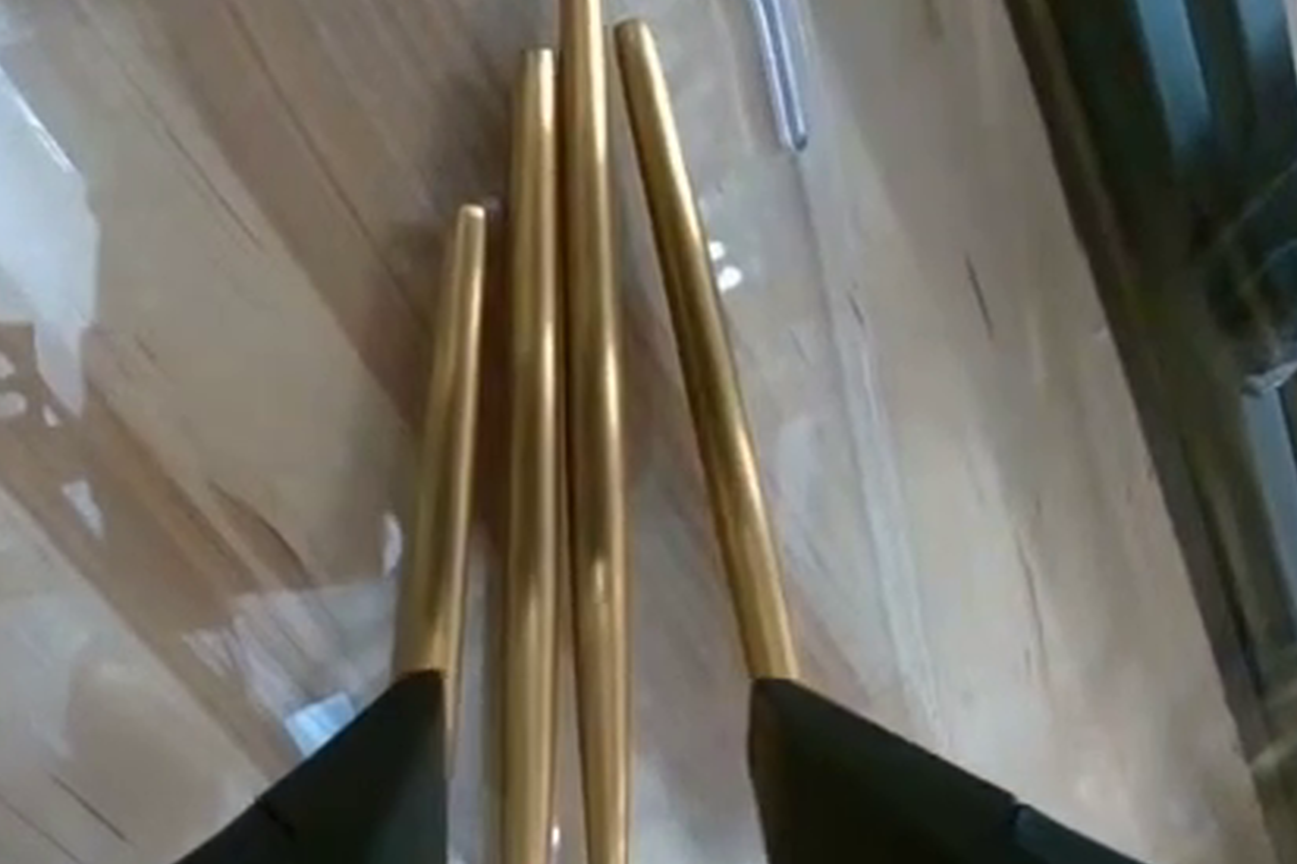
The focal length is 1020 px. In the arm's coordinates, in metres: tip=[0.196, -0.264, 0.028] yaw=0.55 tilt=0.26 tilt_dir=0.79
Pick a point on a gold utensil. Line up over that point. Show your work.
Gold utensil: pixel (526, 730)
Spot straight below the gripper: (557, 616)
Offset right in the image ≈ -0.005 m
Offset up in the image ≈ -0.017 m
Image right, in the arm's axes = (cos(yaw), sin(yaw)) = (cos(0.55), sin(0.55)) = (0.853, 0.523)
Image up, in the arm's axes = (-sin(yaw), cos(yaw)) = (-0.523, 0.853)
Move = offset right × image right + offset up × image up = -0.005 × (0.853, 0.523) + (-0.017) × (-0.523, 0.853) = (0.005, -0.017) m
New position = tip + move = (0.196, -0.264) + (0.005, -0.017) = (0.201, -0.281) m
Distance to move = √(0.005² + (-0.017)²) = 0.018 m
Already lined up (within 0.02 m)? 0.018 < 0.02, so yes
